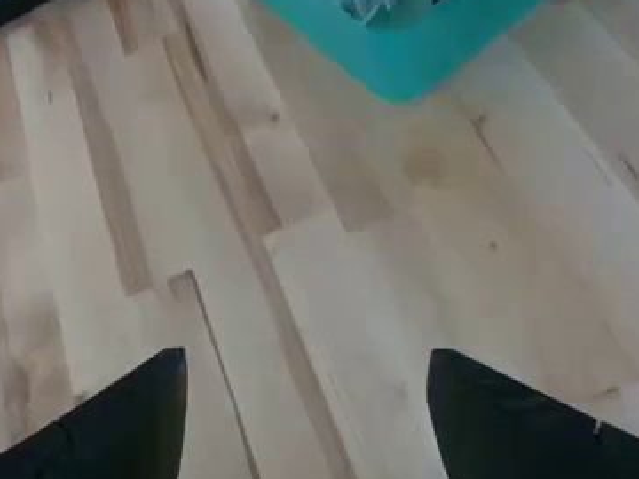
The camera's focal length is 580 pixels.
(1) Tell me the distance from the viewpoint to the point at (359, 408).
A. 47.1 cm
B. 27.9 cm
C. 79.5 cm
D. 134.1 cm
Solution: B.
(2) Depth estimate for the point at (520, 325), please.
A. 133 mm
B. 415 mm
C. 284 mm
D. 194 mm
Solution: C.
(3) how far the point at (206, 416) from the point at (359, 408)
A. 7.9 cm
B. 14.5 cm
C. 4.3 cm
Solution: A.
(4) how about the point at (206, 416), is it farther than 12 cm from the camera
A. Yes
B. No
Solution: A.
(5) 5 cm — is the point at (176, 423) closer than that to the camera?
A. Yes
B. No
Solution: B.
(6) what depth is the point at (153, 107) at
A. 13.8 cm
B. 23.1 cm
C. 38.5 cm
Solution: C.
